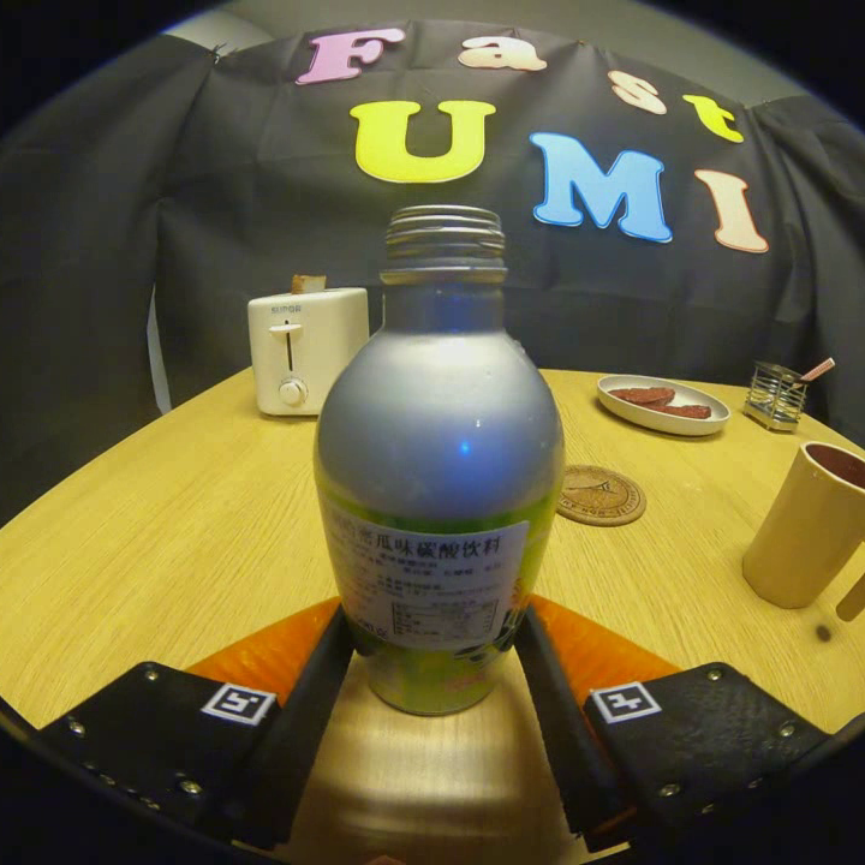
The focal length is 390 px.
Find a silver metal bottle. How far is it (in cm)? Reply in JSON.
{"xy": [439, 452], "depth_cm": 7.3}
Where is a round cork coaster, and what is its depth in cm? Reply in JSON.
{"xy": [598, 494], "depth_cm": 28.5}
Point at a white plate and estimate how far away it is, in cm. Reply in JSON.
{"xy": [651, 418], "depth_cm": 41.3}
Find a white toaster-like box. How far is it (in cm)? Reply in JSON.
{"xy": [310, 328], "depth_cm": 38.0}
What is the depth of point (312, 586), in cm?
19.2
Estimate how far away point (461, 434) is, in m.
0.074
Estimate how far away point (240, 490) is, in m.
0.278
